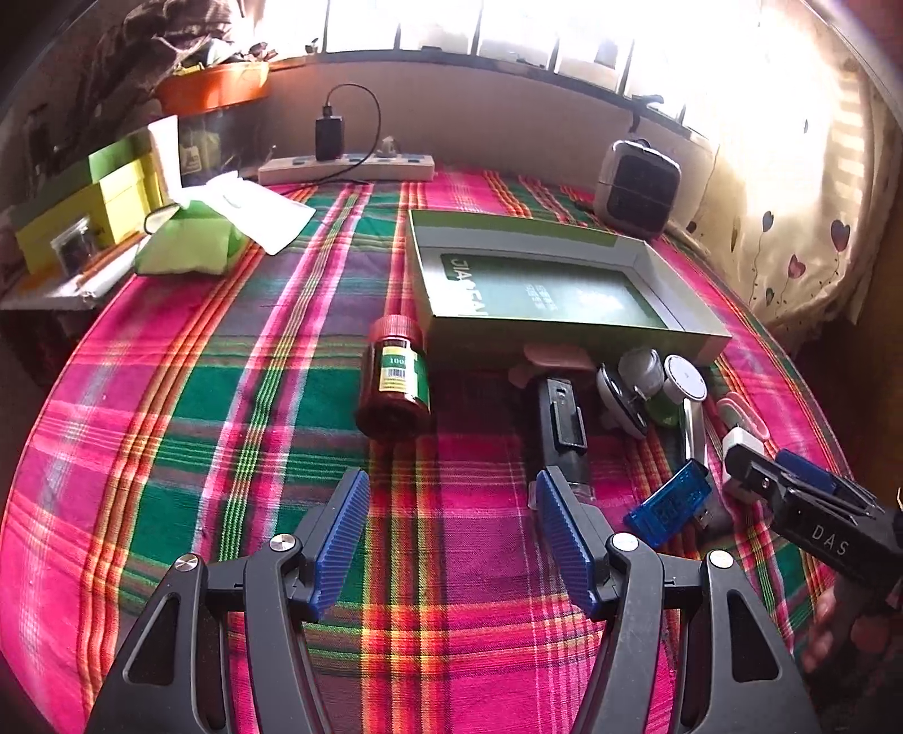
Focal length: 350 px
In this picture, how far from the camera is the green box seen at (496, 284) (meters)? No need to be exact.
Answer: 0.25 m
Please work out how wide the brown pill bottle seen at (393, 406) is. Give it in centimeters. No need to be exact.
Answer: 3 cm
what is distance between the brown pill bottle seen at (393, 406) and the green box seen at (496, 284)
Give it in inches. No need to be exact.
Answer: 6 in
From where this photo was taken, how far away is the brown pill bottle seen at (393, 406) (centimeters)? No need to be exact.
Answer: 14 cm
